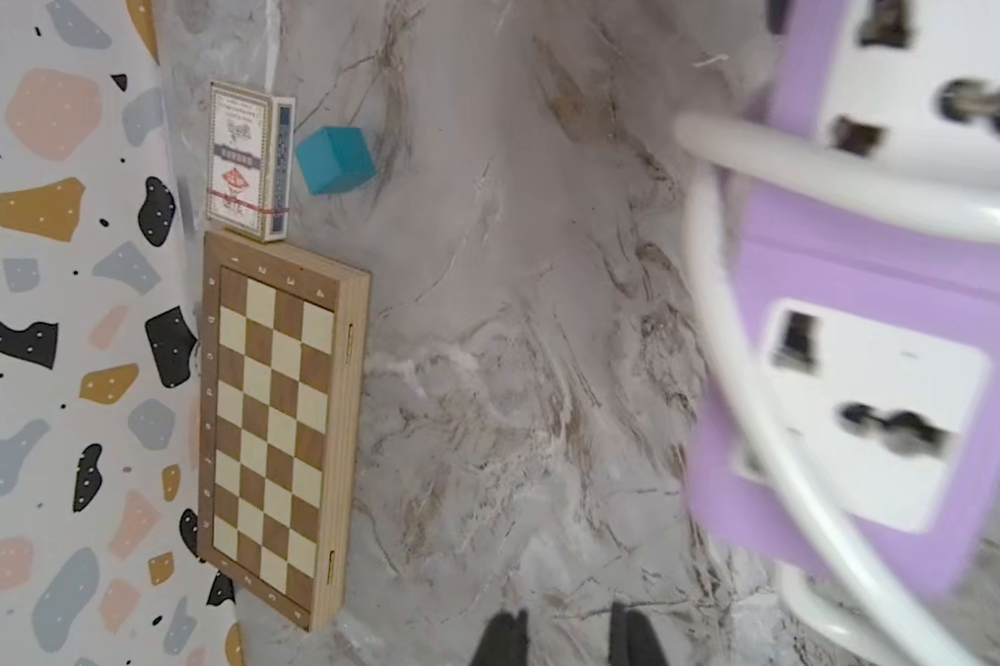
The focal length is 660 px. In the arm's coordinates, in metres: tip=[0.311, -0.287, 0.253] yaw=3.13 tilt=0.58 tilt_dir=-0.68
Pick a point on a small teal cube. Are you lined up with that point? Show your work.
Small teal cube: at (335, 160)
Spot straight below the gripper: (810, 325)
Error right in the image ≈ -0.260 m
Error up in the image ≈ 0.073 m
Image right, in the arm's axes = (cos(yaw), sin(yaw)) = (cos(3.13), sin(3.13)) = (-1.000, 0.012)
Image up, in the arm's axes = (-sin(yaw), cos(yaw)) = (-0.012, -1.000)
Move = error right × image right + error up × image up = -0.260 × (-1.000, 0.012) + 0.073 × (-0.012, -1.000) = (0.259, -0.076) m
Goal = tip + move = (0.311, -0.287) + (0.259, -0.076) = (0.570, -0.363) m
Distance to move = √(0.259² + (-0.076)²) = 0.270 m
Lined up (within 0.02 m)? 0.270 ≥ 0.02, so no
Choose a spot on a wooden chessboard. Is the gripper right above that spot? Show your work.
Wooden chessboard: at (279, 427)
Spot straight below the gripper: (810, 325)
Error right in the image ≈ -0.321 m
Error up in the image ≈ -0.087 m
Image right, in the arm's axes = (cos(yaw), sin(yaw)) = (cos(3.13), sin(3.13)) = (-1.000, 0.012)
Image up, in the arm's axes = (-sin(yaw), cos(yaw)) = (-0.012, -1.000)
Move = error right × image right + error up × image up = -0.321 × (-1.000, 0.012) + (-0.087) × (-0.012, -1.000) = (0.322, 0.083) m
Goal = tip + move = (0.311, -0.287) + (0.322, 0.083) = (0.633, -0.204) m
Distance to move = √(0.322² + 0.083²) = 0.333 m
Lined up (within 0.02 m)? 0.333 ≥ 0.02, so no
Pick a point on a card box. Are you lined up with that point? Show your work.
Card box: at (249, 160)
Spot straight below the gripper: (810, 325)
Error right in the image ≈ -0.343 m
Error up in the image ≈ 0.075 m
Image right, in the arm's axes = (cos(yaw), sin(yaw)) = (cos(3.13), sin(3.13)) = (-1.000, 0.012)
Image up, in the arm's axes = (-sin(yaw), cos(yaw)) = (-0.012, -1.000)
Move = error right × image right + error up × image up = -0.343 × (-1.000, 0.012) + 0.075 × (-0.012, -1.000) = (0.342, -0.079) m
Goal = tip + move = (0.311, -0.287) + (0.342, -0.079) = (0.653, -0.366) m
Distance to move = √(0.342² + (-0.079)²) = 0.351 m
Lined up (within 0.02 m)? 0.351 ≥ 0.02, so no
